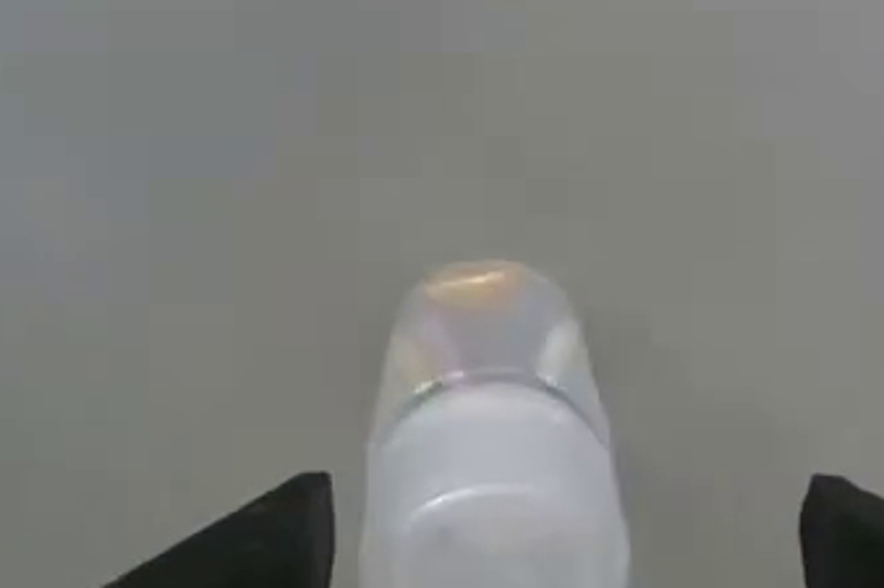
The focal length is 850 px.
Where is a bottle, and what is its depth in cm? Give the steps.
Position in the image: (493, 523)
Edges: (370, 467), (610, 467)
Size in the image = 610 - 370 = 240 px
Real size ≈ 3.0 cm
Distance = focal length · real size / size in the image = 850 · 3.0 / 240 = 10.6 cm
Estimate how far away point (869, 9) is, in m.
0.138
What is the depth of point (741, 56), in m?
0.141
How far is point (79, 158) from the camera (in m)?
0.142
